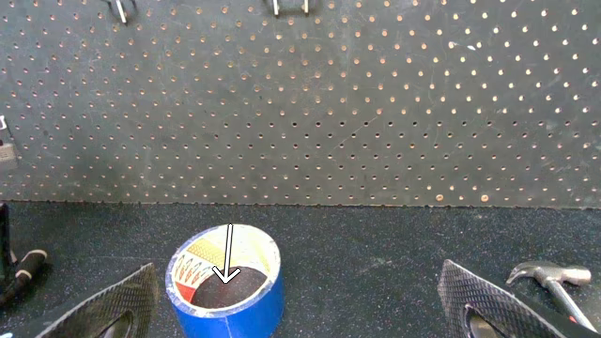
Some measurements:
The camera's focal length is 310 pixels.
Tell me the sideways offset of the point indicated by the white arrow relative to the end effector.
7.1 cm left
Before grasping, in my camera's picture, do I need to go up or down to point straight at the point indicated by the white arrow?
Down
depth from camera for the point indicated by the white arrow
Approximately 28.7 cm
